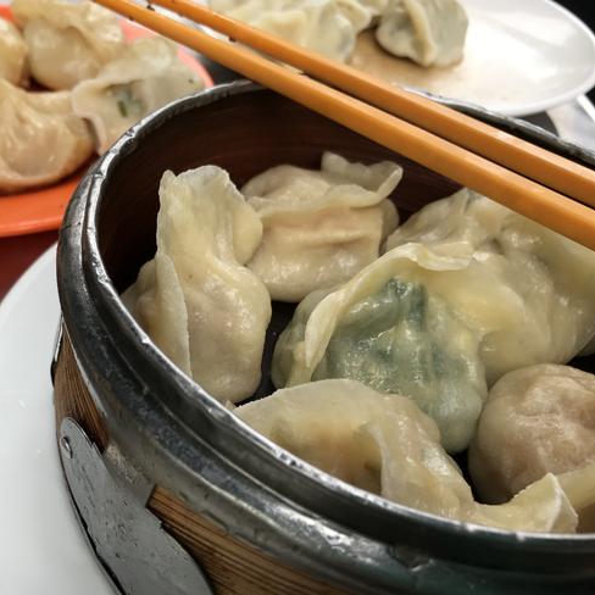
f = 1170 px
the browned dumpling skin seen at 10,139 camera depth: 421 mm
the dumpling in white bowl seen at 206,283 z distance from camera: 299 mm
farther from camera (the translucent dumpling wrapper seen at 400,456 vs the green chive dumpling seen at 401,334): the green chive dumpling
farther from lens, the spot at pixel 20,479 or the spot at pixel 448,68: the spot at pixel 448,68
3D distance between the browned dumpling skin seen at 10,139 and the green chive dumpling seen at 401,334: 187 mm
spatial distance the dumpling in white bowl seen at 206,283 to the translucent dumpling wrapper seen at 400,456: 74 mm
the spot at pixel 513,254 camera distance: 310 mm
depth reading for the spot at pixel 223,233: 310 mm
